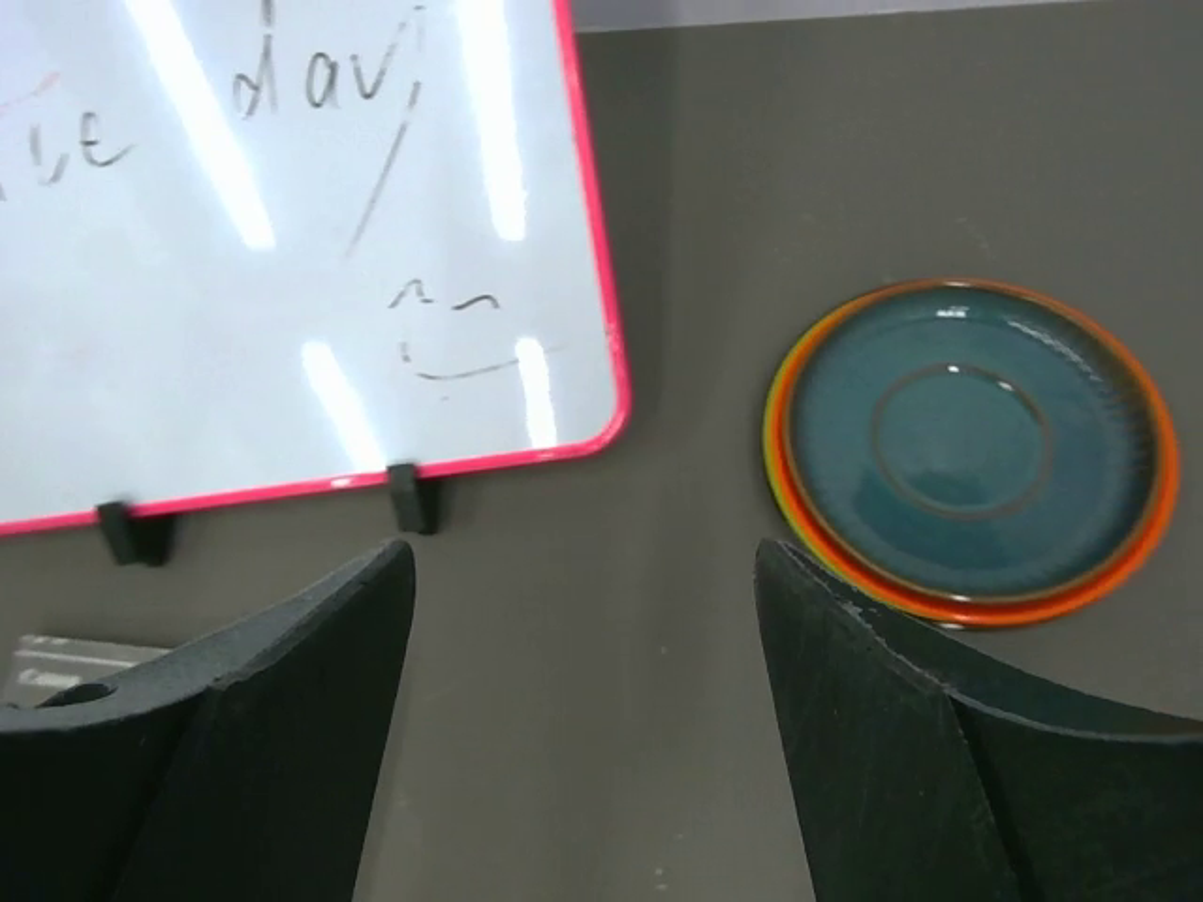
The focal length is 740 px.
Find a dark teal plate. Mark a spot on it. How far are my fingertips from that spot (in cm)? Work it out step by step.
Where the fingertips would meet: pixel (582, 557), depth ≈ 14.9 cm
Dark teal plate: pixel (974, 440), depth ≈ 30.3 cm
Ahead = object depth - fingertip depth = 30.3 - 14.9 = 15.4 cm
Right of the fingertips ≈ 15.8 cm
Down from the fingertips ≈ -2.7 cm
Total distance = sqrt(ahead^2 + right^2 + down^2) = sqrt(15.4^2 + 15.8^2 + (-2.7)^2) = 22.2 cm
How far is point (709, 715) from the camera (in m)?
0.297
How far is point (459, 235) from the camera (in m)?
0.296
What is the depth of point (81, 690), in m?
0.078
